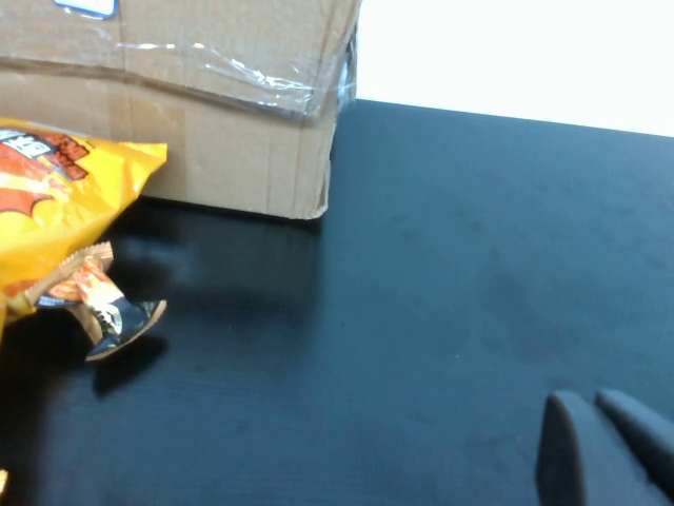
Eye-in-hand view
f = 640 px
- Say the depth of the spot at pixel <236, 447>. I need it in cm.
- It's roughly 27.5 centimeters from the lens.
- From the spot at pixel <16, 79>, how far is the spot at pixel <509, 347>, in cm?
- ~30.3 centimeters
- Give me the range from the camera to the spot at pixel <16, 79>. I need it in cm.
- Close to 35.0 centimeters.
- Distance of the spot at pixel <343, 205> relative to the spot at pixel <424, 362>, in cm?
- I'd say 13.1 centimeters.
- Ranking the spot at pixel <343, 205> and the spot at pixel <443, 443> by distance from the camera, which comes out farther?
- The spot at pixel <343, 205> is further.
